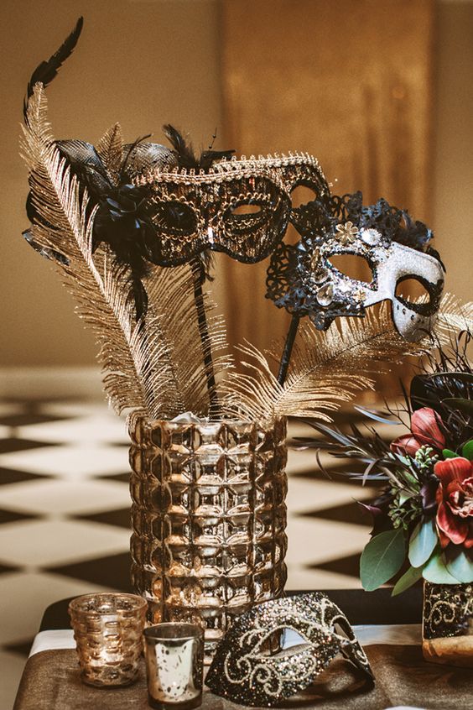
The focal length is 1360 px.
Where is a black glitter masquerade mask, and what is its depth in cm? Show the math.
Location: (369, 242)
Opposite edges: (270, 263), (441, 268)
Size in pixels = √((441 − 270)² + (268 − 263)²) = 171 px
Physical size ≈ 16.3 cm
Depth = focal length × physical size ÷ size in pixels = 1360 × 16.3 ÷ 171 = 129.6 cm
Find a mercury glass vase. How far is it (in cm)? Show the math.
Location: (207, 519)
Opposite edges: (207, 659), (210, 422)
Size in pixels = √((210 − 207)² + (659 − 422)²) = 237 px
Physical size ≈ 22.7 cm
Depth = focal length × physical size ÷ size in pixels = 1360 × 22.7 ÷ 237 = 130.3 cm
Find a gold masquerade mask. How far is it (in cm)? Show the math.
Location: (227, 207)
Opposite edges: (153, 224), (324, 182)
Size in pixels = √((324 − 153)² + (224 − 182)²) = 176 px
Physical size ≈ 17.0 cm
Depth = focal length × physical size ÷ size in pixels = 1360 × 17.0 ÷ 176 = 131.4 cm
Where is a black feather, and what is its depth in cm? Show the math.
Location: (53, 64)
Opposite edges: (23, 113), (83, 18)
Size in pixels = √((83 − 23)² + (113 − 18)²) = 112 px
Physical size ≈ 11.1 cm
Depth = focal length × physical size ÷ size in pixels = 1360 × 11.1 ÷ 112 = 134.8 cm
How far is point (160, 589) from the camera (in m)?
1.314
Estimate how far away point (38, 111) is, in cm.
128.3
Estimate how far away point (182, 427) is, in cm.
128.1
